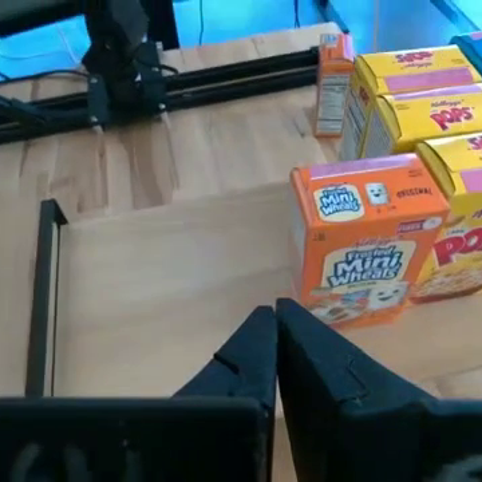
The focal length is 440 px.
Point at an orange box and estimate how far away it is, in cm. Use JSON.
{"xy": [370, 201], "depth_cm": 21.7}
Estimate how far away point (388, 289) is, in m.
0.271
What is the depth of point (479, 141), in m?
0.235
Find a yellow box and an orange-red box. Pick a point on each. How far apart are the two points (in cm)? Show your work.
Yellow box: at (406, 71), depth ≈ 28.0 cm
Orange-red box: at (335, 46), depth ≈ 56.9 cm
Gap across the image ≈ 14.8 cm
Depth gap = 56.9 - 28.0 = 28.9 cm
Total distance = sqrt(gap across the image^2 + depth gap^2) = sqrt(14.8^2 + 28.9^2) = 32.5 cm
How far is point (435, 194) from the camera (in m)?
0.218
